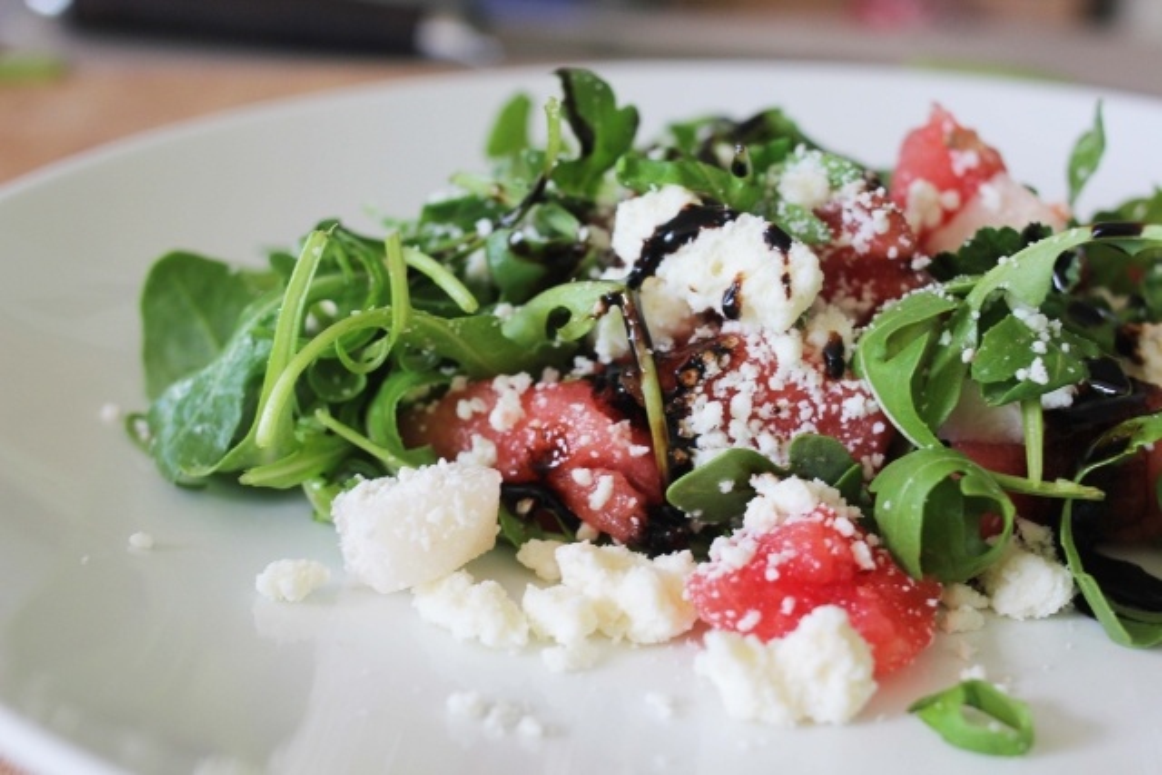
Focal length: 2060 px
Width of the green herb leaf at (905, 360) please. (Unit: mm)
Answer: 17 mm
longest dimension the crumbled feta cheese at (792, 672)
(Unit: mm)
Answer: 23 mm
How long would the arugula leaf at (743, 465) be if I held it up to a ruler in mm?
Answer: 28 mm
Range to the crumbled feta cheese at (792, 672) in mm?
Answer: 273 mm
